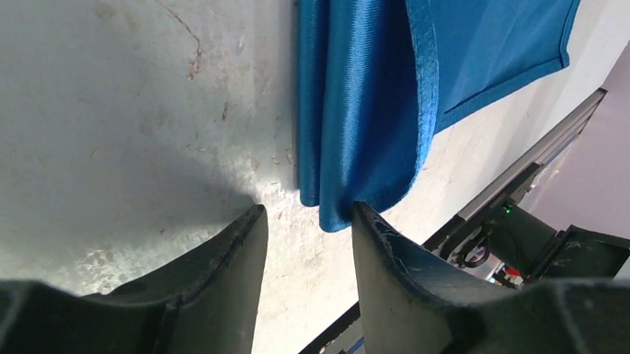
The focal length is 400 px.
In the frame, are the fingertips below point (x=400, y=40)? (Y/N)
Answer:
Y.
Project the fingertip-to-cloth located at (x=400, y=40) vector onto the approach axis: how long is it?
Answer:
2.9 centimeters.
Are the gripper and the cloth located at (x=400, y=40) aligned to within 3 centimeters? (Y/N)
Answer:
N.
